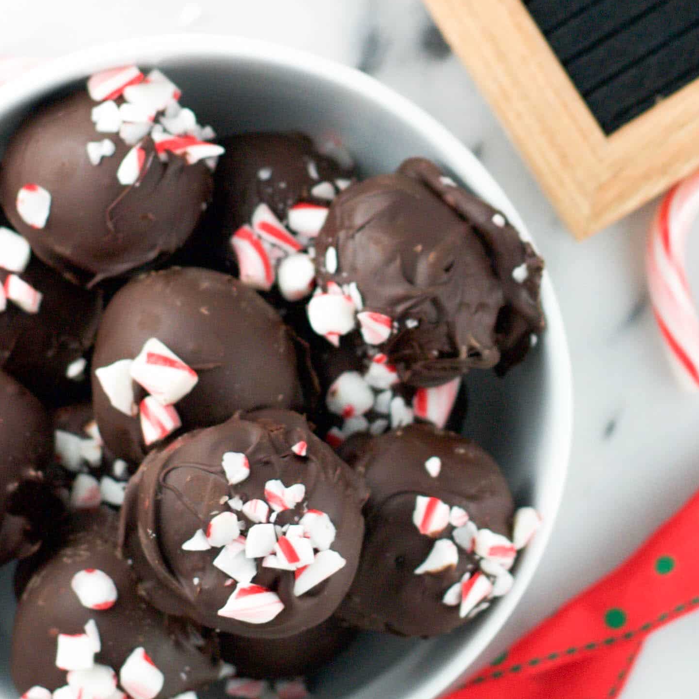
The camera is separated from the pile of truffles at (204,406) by 47.3 centimetres.
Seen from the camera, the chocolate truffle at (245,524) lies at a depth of 45.6 centimetres.
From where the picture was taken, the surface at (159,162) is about 48.9 centimetres away.
